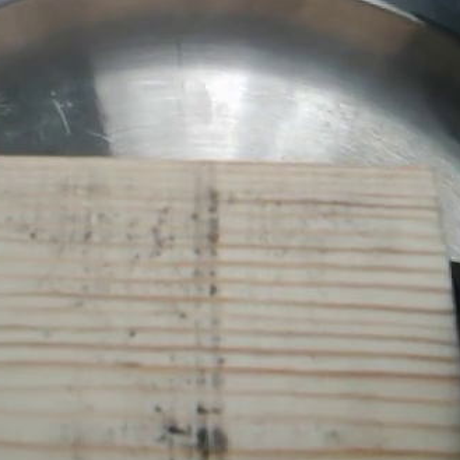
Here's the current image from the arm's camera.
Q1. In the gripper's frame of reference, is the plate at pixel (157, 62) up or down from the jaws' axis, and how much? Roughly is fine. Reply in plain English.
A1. For the arm to point straight at the plate at pixel (157, 62), its up/down shift in the tool frame is 3 centimeters up.

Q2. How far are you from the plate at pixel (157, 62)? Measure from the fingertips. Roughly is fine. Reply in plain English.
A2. Distance from the claw tips to the plate at pixel (157, 62) is estimated at 10 centimeters.

